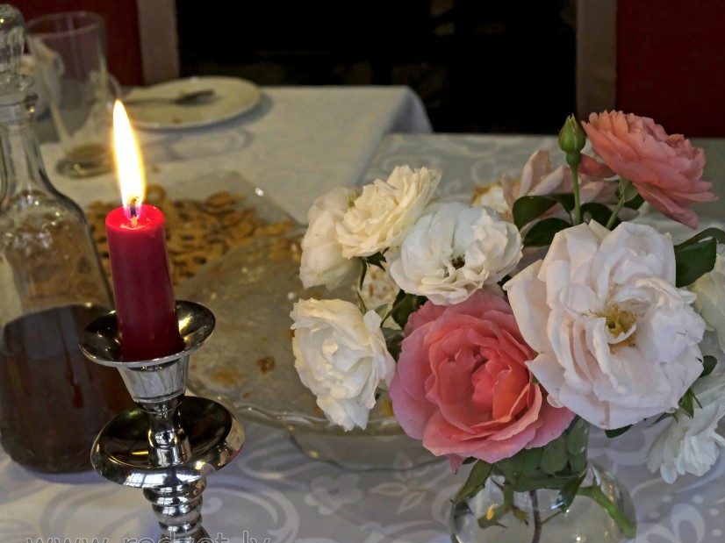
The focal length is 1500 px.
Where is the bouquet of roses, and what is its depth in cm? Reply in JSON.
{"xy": [530, 311], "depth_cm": 84.3}
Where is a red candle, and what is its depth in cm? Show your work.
Position in the image: (139, 259)
Edges: (119, 103), (151, 359)
Apparent span = √((151 - 119)² + (359 - 103)²) = 258 px
Physical span ≈ 14.1 cm
Distance = focal length × physical span / apparent span = 1500 × 14.1 / 258 = 82.0 cm
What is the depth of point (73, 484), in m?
1.07
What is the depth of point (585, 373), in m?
0.83
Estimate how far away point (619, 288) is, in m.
0.84
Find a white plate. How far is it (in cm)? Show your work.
Position in the image: (193, 114)
Edges: (126, 110), (258, 93)
Apparent span = √((258 - 126)² + (110 - 93)²) = 133 px
Physical span ≈ 14.3 cm
Distance = focal length × physical span / apparent span = 1500 × 14.3 / 133 = 161.3 cm
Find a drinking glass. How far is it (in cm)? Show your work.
Position in the image: (76, 87)
Edges: (62, 13), (92, 175)
Apparent span = √((92 - 62)² + (175 - 13)²) = 165 px
Physical span ≈ 16.2 cm
Distance = focal length × physical span / apparent span = 1500 × 16.2 / 165 = 147.3 cm
